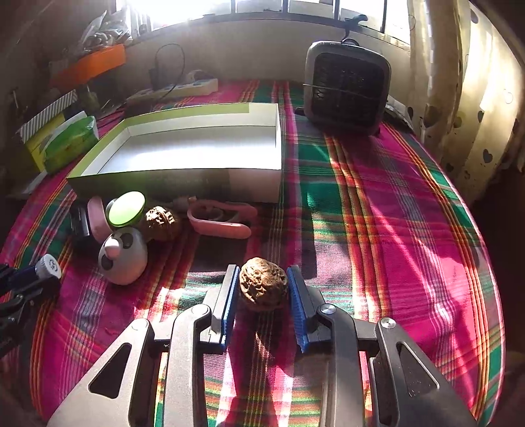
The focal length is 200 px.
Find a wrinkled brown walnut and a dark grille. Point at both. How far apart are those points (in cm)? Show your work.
Wrinkled brown walnut: pixel (262, 287), depth ≈ 10.0 cm
Dark grille: pixel (348, 89), depth ≈ 20.4 cm
Gap across the image ≈ 23.3 cm
Depth gap = 20.4 - 10.0 = 10.4 cm
Total distance = sqrt(gap across the image^2 + depth gap^2) = sqrt(23.3^2 + 10.4^2) = 25.5 cm
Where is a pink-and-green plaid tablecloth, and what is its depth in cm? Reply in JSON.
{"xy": [377, 204], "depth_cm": 16.9}
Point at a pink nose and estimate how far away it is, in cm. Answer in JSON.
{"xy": [112, 248], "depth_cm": 11.1}
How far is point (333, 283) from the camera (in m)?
0.12
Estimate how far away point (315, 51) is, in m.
0.18
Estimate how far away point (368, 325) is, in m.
0.07
